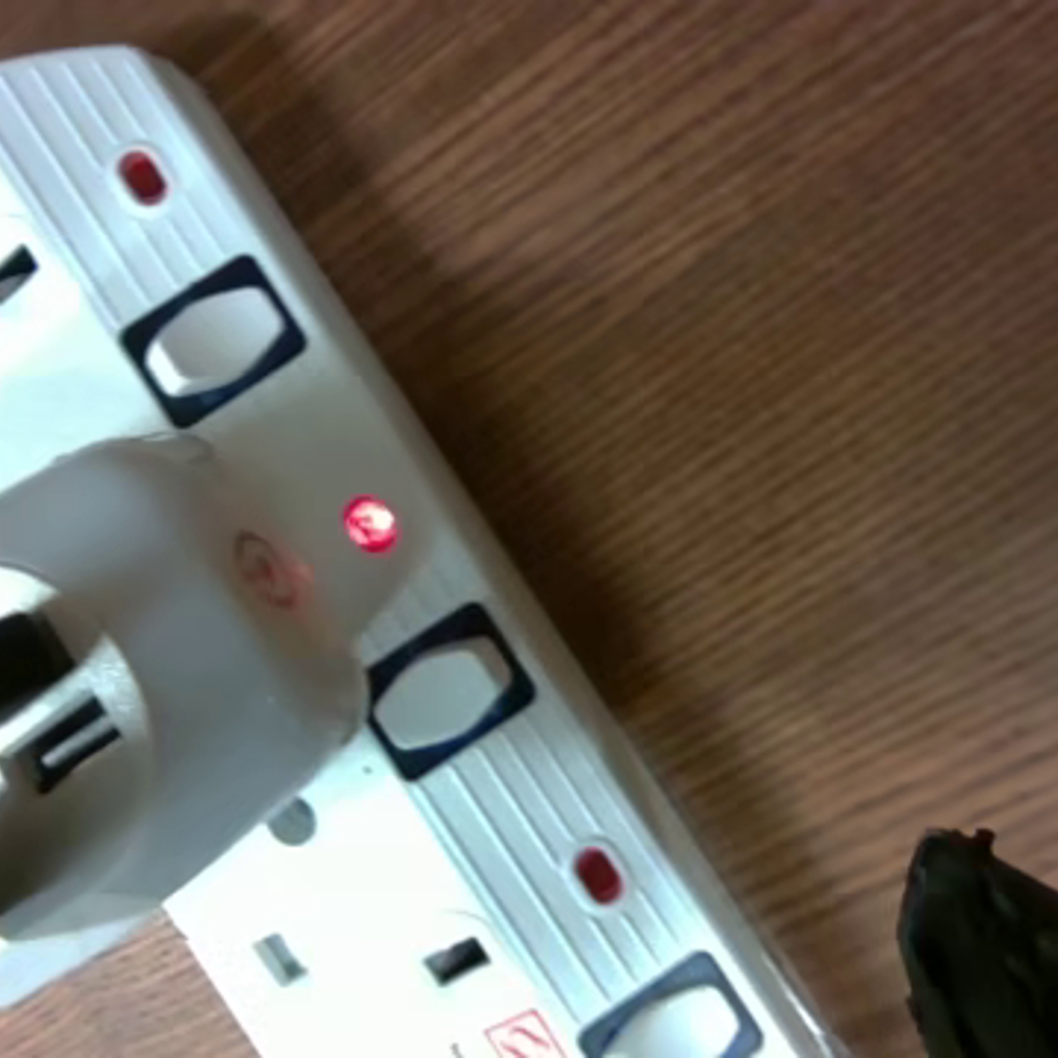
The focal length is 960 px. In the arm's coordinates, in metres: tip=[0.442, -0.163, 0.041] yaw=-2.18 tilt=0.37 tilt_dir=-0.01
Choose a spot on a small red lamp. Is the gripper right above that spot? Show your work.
Small red lamp: pixel (371, 524)
Going straight down, the gripper lands at: (492, 773)
Offset right in the picture ≈ -0.016 m
Offset up in the picture ≈ 0.032 m
Picture right, in the arm's axes = (cos(yaw), sin(yaw)) = (cos(-2.18), sin(-2.18)) = (-0.572, -0.820)
Picture up, in the arm's axes = (-sin(yaw), cos(yaw)) = (0.820, -0.572)
Move = offset right × picture right + offset up × picture up = -0.016 × (-0.572, -0.820) + 0.032 × (0.820, -0.572) = (0.035, -0.005) m
Goal = tip + move = (0.442, -0.163) + (0.035, -0.005) = (0.477, -0.168) m
Distance to move = √(0.035² + (-0.005)²) = 0.035 m
Lined up (within 0.02 m)? 0.035 ≥ 0.02, so no
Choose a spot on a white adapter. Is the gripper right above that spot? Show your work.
White adapter: pixel (148, 630)
Going straight down, the gripper lands at: (492, 773)
Offset right in the picture ≈ -0.028 m
Offset up in the picture ≈ 0.026 m
Picture right, in the arm's axes = (cos(yaw), sin(yaw)) = (cos(-2.18), sin(-2.18)) = (-0.572, -0.820)
Picture up, in the arm's axes = (-sin(yaw), cos(yaw)) = (0.820, -0.572)
Move = offset right × picture right + offset up × picture up = -0.028 × (-0.572, -0.820) + 0.026 × (0.820, -0.572) = (0.037, 0.008) m
Goal = tip + move = (0.442, -0.163) + (0.037, 0.008) = (0.479, -0.155) m
Distance to move = √(0.037² + 0.008²) = 0.038 m
Lined up (within 0.02 m)? 0.038 ≥ 0.02, so no
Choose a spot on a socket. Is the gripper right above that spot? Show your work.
Socket: pixel (530, 809)
Going straight down, the gripper lands at: (492, 773)
Offset right in the picture ≈ 0.004 m
Offset up in the picture ≈ -0.004 m
Picture right, in the arm's axes = (cos(yaw), sin(yaw)) = (cos(-2.18), sin(-2.18)) = (-0.572, -0.820)
Picture up, in the arm's axes = (-sin(yaw), cos(yaw)) = (0.820, -0.572)
Move = offset right × picture right + offset up × picture up = 0.004 × (-0.572, -0.820) + (-0.004) × (0.820, -0.572) = (-0.006, -0.001) m
Goal = tip + move = (0.442, -0.163) + (-0.006, -0.001) = (0.436, -0.164) m
Distance to move = √((-0.006)² + (-0.001)²) = 0.006 m
Lined up (within 0.02 m)? 0.006 < 0.02, so yes
